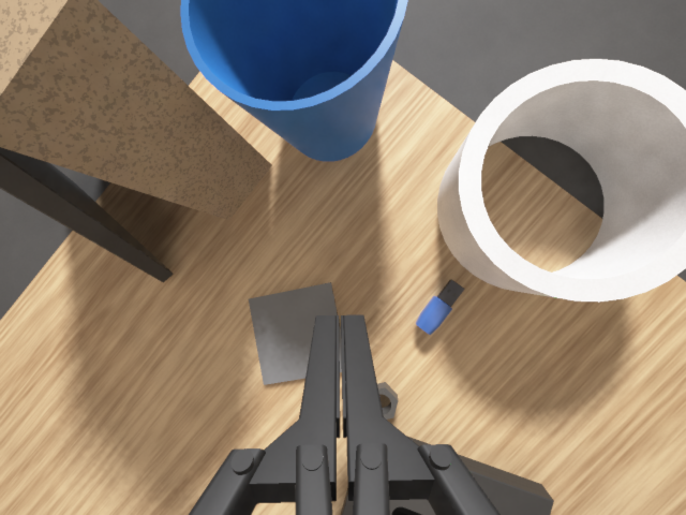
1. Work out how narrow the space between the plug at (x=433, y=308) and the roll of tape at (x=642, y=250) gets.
around 1.0 cm
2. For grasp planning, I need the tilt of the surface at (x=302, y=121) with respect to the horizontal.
around 81 deg
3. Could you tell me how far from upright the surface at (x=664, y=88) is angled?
around 90 deg
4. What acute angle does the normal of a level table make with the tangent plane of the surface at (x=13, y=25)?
around 90 deg
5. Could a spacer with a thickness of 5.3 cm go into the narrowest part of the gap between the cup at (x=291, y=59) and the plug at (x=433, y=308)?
yes
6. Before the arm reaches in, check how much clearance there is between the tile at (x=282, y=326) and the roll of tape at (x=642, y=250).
around 6.8 cm
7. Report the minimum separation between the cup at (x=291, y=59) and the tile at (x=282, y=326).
around 7.0 cm
